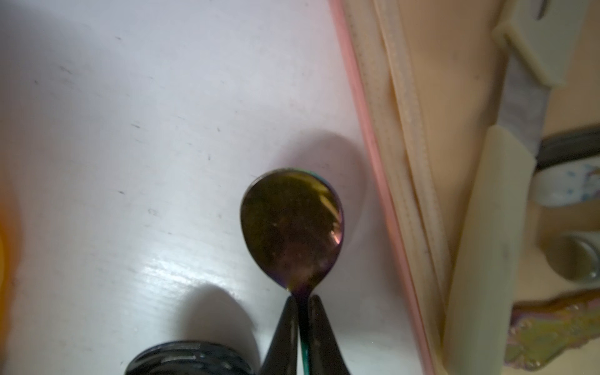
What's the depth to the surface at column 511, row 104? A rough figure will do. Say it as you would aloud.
eight centimetres

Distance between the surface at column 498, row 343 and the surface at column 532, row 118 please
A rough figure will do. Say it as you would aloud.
eight centimetres

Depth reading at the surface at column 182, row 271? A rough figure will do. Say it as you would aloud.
nine centimetres

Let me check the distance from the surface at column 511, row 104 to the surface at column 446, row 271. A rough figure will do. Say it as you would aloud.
seven centimetres

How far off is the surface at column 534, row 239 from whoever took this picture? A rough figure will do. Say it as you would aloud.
nine centimetres

